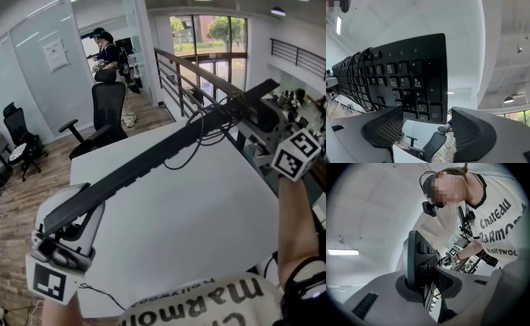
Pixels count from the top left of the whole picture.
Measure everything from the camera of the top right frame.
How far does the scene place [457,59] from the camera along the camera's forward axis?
2.966 metres

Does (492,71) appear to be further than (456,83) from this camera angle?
No

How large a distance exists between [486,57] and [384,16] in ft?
11.178

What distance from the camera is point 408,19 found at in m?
2.004

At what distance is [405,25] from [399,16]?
42.0cm

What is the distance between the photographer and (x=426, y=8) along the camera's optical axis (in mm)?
1583

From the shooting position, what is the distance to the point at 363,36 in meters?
2.792

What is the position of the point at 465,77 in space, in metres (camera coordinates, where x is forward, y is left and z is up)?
(2.736, -1.453, 0.129)

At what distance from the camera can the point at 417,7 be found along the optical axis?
5.242 ft

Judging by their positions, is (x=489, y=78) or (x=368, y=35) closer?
(x=489, y=78)

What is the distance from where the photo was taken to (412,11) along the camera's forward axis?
67.31 inches

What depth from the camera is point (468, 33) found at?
77.40 inches

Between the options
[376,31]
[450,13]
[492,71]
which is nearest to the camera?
[492,71]

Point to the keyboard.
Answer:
[401, 77]

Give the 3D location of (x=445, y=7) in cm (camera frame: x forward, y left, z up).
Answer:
(145.6, -51.8, 204.8)

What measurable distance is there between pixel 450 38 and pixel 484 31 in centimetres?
192.4

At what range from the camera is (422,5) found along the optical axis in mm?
1507

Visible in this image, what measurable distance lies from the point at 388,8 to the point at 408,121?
4.438 metres
